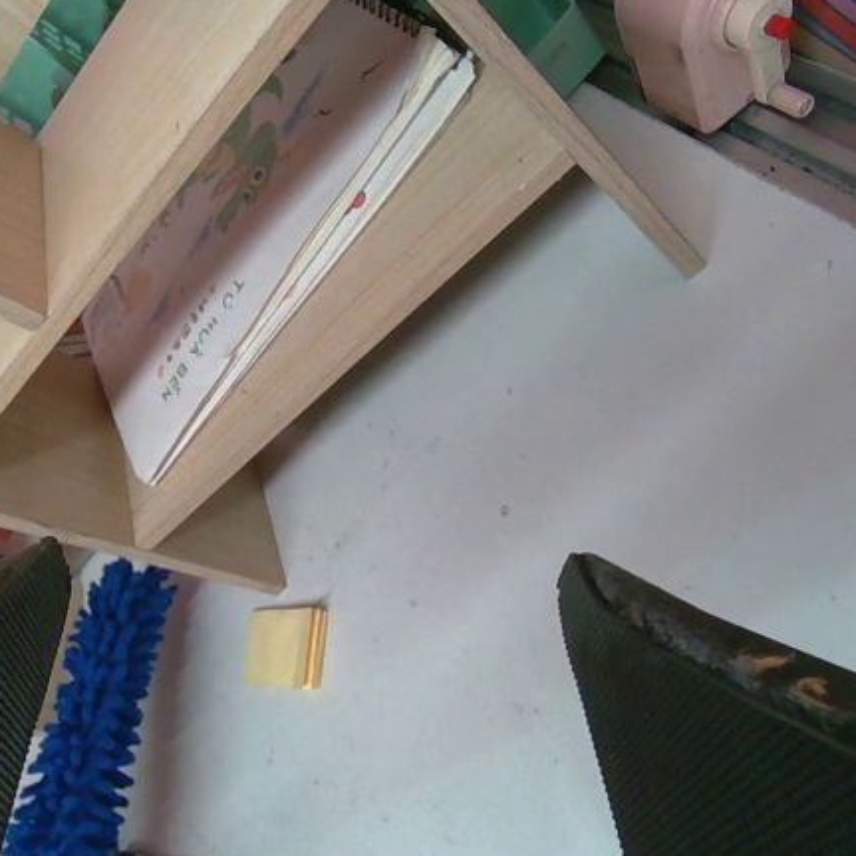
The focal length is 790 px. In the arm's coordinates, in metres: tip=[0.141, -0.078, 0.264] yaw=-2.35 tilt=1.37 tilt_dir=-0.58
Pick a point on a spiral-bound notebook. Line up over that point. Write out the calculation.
Spiral-bound notebook: pixel (267, 229)
Where the gripper would land: (763, 705)
Gap right in the picture ≈ -0.152 m
Gap up in the picture ≈ 0.243 m
Picture right, in the arm's axes = (cos(yaw), sin(yaw)) = (cos(-2.35), sin(-2.35)) = (-0.703, -0.711)
Picture up, in the arm's axes = (-sin(yaw), cos(yaw)) = (0.711, -0.703)
Move = gap right × picture right + gap up × picture up = -0.152 × (-0.703, -0.711) + 0.243 × (0.711, -0.703) = (0.280, -0.063) m
Target = tip + move = (0.141, -0.078) + (0.280, -0.063) = (0.421, -0.141) m
Length of the move = √(0.280² + (-0.063)²) = 0.287 m
Lined up before the move (within 0.02 m)? 0.287 ≥ 0.02, so no
